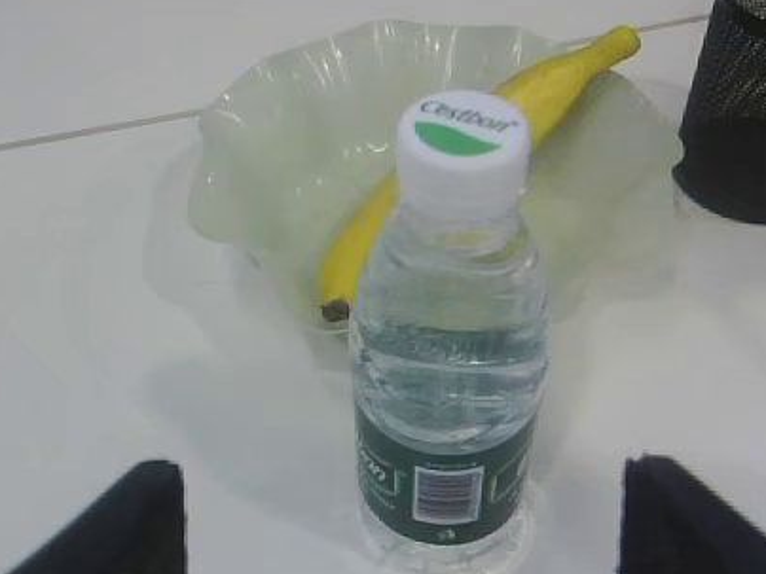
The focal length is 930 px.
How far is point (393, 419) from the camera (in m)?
0.27
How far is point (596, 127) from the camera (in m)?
0.45
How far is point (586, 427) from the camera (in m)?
0.37
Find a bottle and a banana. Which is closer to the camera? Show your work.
Bottle: pixel (450, 322), depth ≈ 24.5 cm
Banana: pixel (547, 89), depth ≈ 43.8 cm
Depths: 24.5 < 43.8
Answer: bottle
